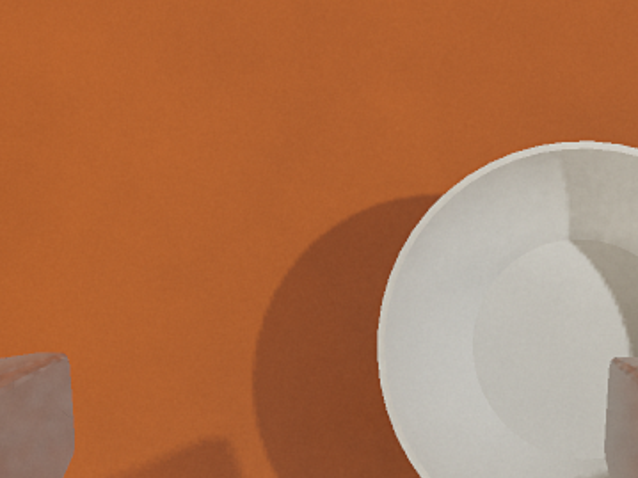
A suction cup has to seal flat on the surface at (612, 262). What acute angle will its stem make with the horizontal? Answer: 90°.
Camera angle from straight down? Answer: 16°.
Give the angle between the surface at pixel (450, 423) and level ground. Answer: 59°.
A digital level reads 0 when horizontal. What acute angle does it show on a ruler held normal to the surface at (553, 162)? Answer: 11°.
